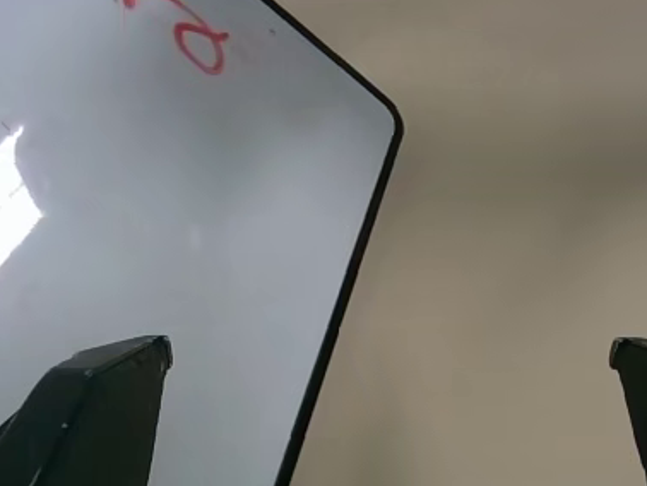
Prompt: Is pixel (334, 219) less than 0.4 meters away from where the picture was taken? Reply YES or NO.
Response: YES

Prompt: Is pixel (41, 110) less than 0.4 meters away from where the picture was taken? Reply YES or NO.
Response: YES

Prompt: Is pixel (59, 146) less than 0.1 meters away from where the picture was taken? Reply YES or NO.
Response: NO

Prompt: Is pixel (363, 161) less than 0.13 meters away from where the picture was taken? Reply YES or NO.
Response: NO

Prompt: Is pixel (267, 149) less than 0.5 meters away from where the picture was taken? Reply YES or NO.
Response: YES

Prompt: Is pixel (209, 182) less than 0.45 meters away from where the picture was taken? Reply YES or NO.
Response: YES

